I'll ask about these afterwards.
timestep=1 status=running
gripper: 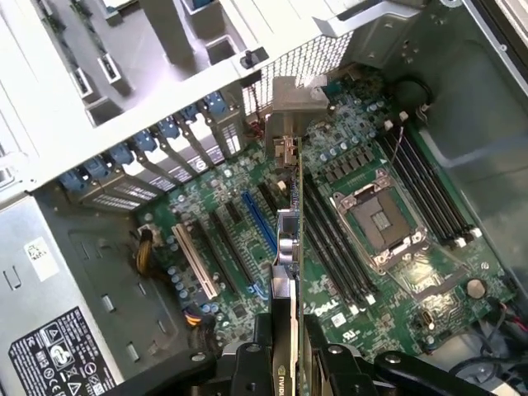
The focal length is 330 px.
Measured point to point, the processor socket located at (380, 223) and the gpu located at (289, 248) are 24.3 centimeters apart.
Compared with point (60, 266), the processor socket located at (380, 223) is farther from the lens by 14.9 centimeters.
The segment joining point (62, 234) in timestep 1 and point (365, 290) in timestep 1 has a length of 28.2 centimeters.
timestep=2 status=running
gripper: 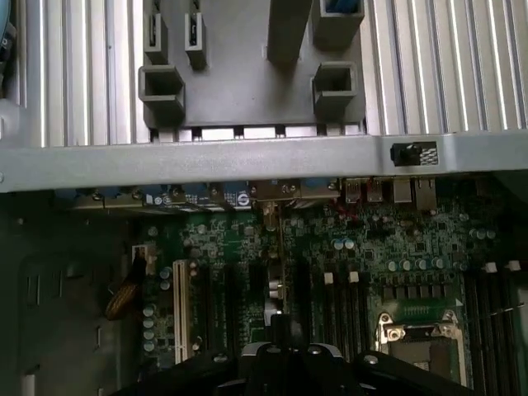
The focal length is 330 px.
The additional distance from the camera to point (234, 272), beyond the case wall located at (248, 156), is 14.5 centimeters.
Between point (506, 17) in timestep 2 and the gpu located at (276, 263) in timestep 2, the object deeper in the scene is point (506, 17) in timestep 2.
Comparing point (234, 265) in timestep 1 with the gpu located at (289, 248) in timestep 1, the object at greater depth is point (234, 265) in timestep 1.
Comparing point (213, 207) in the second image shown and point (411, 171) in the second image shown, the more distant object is point (213, 207) in the second image shown.
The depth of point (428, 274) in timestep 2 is 27.7 centimeters.
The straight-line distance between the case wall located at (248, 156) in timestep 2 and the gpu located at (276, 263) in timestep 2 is 16.0 centimeters.
